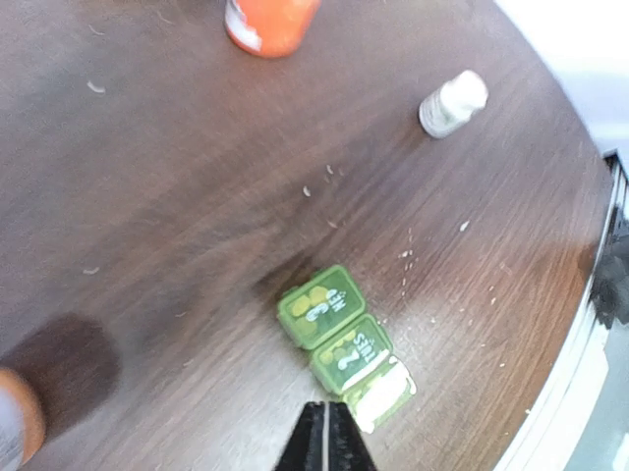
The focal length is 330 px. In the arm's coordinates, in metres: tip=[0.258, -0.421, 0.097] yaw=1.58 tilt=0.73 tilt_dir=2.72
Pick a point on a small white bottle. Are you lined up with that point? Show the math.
Small white bottle: at (459, 98)
Going straight down, the gripper lands at: (272, 374)
Offset right in the image ≈ 0.112 m
Offset up in the image ≈ 0.175 m
Image right, in the arm's axes = (cos(yaw), sin(yaw)) = (cos(1.58), sin(1.58)) = (-0.009, 1.000)
Image up, in the arm's axes = (-sin(yaw), cos(yaw)) = (-1.000, -0.009)
Move = offset right × image right + offset up × image up = 0.112 × (-0.009, 1.000) + 0.175 × (-1.000, -0.009) = (-0.176, 0.110) m
Target = tip + move = (0.258, -0.421) + (-0.176, 0.110) = (0.082, -0.311) m
Length of the move = √((-0.176)² + 0.110²) = 0.208 m
Lined up (within 0.02 m)? 0.208 ≥ 0.02, so no
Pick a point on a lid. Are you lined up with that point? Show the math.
Lid: at (321, 306)
Going straight down, the gripper lands at: (272, 374)
Offset right in the image ≈ 0.018 m
Offset up in the image ≈ 0.037 m
Image right, in the arm's axes = (cos(yaw), sin(yaw)) = (cos(1.58), sin(1.58)) = (-0.009, 1.000)
Image up, in the arm's axes = (-sin(yaw), cos(yaw)) = (-1.000, -0.009)
Move = offset right × image right + offset up × image up = 0.018 × (-0.009, 1.000) + 0.037 × (-1.000, -0.009) = (-0.037, 0.018) m
Target = tip + move = (0.258, -0.421) + (-0.037, 0.018) = (0.221, -0.403) m
Length of the move = √((-0.037)² + 0.018²) = 0.041 m
Lined up (within 0.02 m)? 0.041 ≥ 0.02, so no
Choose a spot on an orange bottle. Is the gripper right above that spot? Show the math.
Orange bottle: at (269, 28)
Going straight down, the gripper lands at: (272, 374)
Offset right in the image ≈ -0.020 m
Offset up in the image ≈ 0.201 m
Image right, in the arm's axes = (cos(yaw), sin(yaw)) = (cos(1.58), sin(1.58)) = (-0.009, 1.000)
Image up, in the arm's axes = (-sin(yaw), cos(yaw)) = (-1.000, -0.009)
Move = offset right × image right + offset up × image up = -0.020 × (-0.009, 1.000) + 0.201 × (-1.000, -0.009) = (-0.201, -0.022) m
Target = tip + move = (0.258, -0.421) + (-0.201, -0.022) = (0.057, -0.443) m
Length of the move = √((-0.201)² + (-0.022)²) = 0.202 m
Lined up (within 0.02 m)? 0.202 ≥ 0.02, so no
